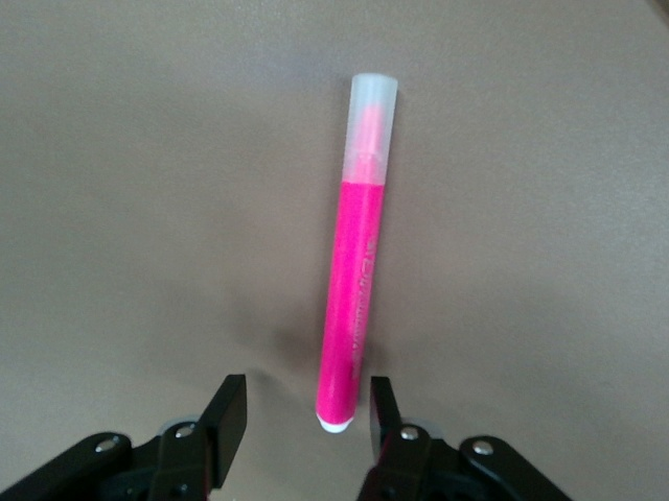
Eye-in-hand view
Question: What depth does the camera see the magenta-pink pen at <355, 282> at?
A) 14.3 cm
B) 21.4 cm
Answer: A

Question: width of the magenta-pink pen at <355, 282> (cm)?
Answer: 1.6 cm

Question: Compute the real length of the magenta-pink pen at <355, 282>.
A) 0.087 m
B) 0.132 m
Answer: B

